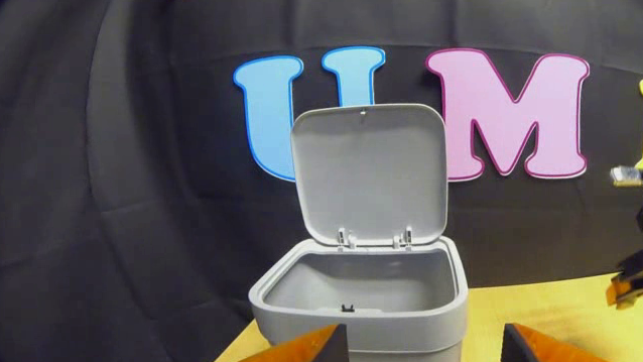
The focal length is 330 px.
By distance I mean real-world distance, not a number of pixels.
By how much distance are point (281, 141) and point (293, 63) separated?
0.19 meters

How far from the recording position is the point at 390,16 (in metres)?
0.58

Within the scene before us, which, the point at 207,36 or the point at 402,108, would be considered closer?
the point at 402,108

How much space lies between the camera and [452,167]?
0.63 m

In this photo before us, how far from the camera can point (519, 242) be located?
640mm

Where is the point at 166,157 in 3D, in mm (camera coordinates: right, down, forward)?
(-435, -75, 818)

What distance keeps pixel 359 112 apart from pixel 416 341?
291mm

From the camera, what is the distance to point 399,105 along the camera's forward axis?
14.48 inches

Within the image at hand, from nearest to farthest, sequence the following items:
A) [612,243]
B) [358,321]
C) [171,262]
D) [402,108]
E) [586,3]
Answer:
[358,321], [402,108], [586,3], [612,243], [171,262]

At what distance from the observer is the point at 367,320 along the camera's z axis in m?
0.23

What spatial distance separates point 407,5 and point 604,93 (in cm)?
48.3

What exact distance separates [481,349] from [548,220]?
0.38m

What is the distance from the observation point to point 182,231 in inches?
34.21

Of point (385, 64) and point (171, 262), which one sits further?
point (171, 262)

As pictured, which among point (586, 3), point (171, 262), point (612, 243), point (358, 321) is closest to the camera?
point (358, 321)

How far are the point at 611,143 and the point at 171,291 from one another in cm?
123.5

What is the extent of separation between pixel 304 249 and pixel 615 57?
77.2 cm

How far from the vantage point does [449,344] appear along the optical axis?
0.720 feet

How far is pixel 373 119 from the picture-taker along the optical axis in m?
0.38

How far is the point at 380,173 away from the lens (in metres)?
0.40

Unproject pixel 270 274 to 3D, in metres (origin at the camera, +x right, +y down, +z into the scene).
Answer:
(-0.061, 0.114, 0.342)

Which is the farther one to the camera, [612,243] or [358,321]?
[612,243]

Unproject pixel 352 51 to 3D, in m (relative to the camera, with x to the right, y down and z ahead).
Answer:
(0.046, -0.302, 0.621)
